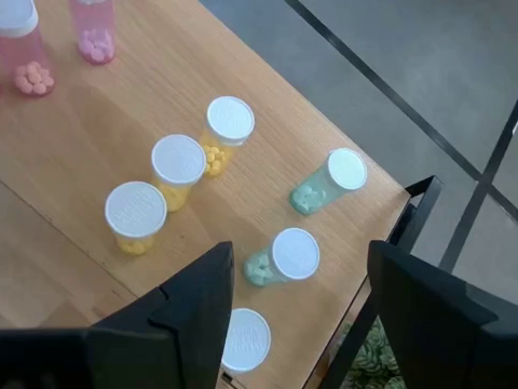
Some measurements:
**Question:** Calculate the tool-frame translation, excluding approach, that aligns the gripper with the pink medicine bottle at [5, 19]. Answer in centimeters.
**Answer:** 13.8 centimeters left, then 7.6 centimeters up

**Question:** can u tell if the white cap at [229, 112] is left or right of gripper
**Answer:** left

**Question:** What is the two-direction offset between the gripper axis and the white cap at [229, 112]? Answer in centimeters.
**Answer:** 3.4 centimeters left, then 3.1 centimeters up

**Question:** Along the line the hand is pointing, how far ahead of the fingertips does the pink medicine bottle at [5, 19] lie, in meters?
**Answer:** 0.087 meters

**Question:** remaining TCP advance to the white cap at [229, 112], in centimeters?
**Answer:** 9.4 centimeters

